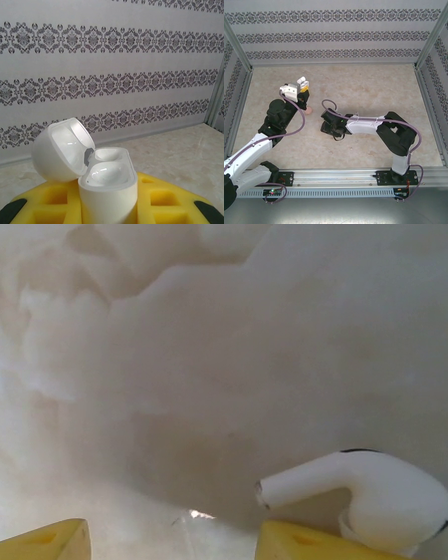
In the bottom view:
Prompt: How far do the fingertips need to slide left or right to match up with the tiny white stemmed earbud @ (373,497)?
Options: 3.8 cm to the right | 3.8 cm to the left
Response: 3.8 cm to the right

